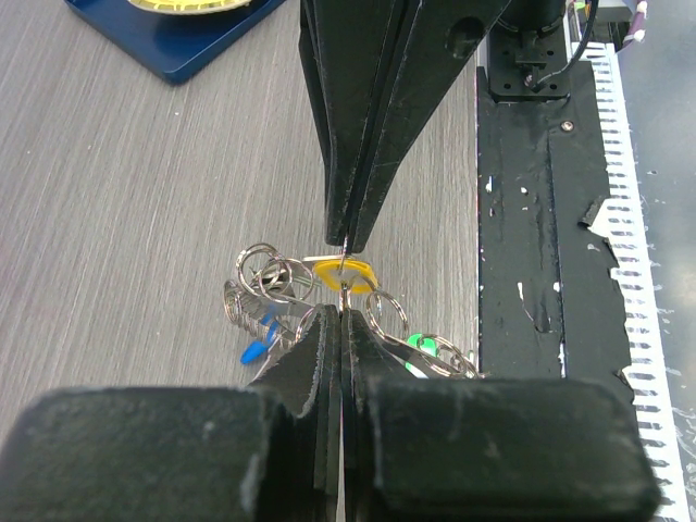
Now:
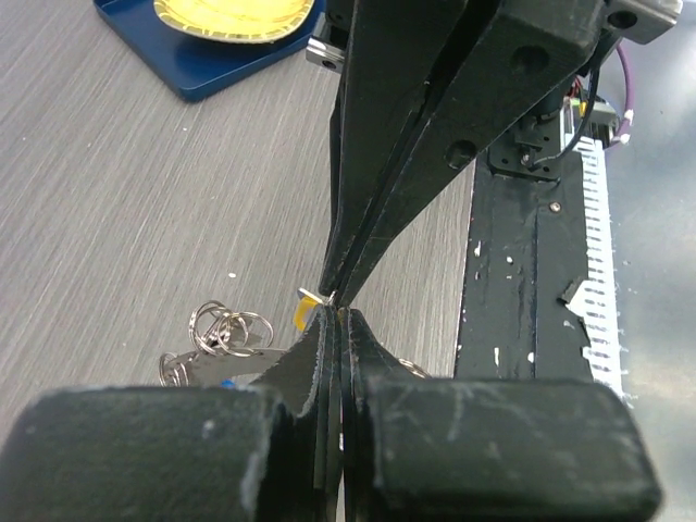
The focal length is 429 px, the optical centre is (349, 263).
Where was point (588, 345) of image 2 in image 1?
[616, 265]
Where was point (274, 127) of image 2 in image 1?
[264, 95]
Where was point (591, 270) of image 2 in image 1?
[612, 187]
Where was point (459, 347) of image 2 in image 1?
[481, 287]
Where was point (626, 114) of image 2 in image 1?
[639, 6]
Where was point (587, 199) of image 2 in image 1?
[602, 111]
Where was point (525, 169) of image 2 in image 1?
[530, 90]
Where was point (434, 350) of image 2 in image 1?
[456, 294]
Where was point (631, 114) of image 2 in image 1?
[644, 6]
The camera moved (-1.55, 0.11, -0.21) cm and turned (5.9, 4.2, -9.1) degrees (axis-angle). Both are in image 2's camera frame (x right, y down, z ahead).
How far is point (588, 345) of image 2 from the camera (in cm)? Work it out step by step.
Same point in image 1: (616, 265)
Lens distortion: small
With the camera's turn undone = (616, 265) rotated by (-5.9, -4.2, 9.1) degrees = (570, 347)
Disparity in x = 570 − 588 = -18 px
Pixels from centre = 570 − 349 = 221 px
Depth = (focal length × move right − pixels from centre × move ahead) / disparity = (429 × (-1.55) − 221 × (-0.21)) / (-18) = (-664.95 − (-46.41)) / (-18) = -618.54 / (-18) = 34.4 cm
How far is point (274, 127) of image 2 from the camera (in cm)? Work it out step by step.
Same point in image 1: (264, 95)
Lens distortion: small
With the camera's turn undone = (264, 95) rotated by (-5.9, -4.2, 9.1) degrees = (258, 129)
Disparity in x = 258 − 274 = -16 px
Pixels from centre = 258 − 349 = -91 px
Depth = (focal length × move right − pixels from centre × move ahead) / disparity = (429 × (-1.55) − (-91) × (-0.21)) / (-16) = (-664.95 − 19.11) / (-16) = -684.06 / (-16) = 42.8 cm
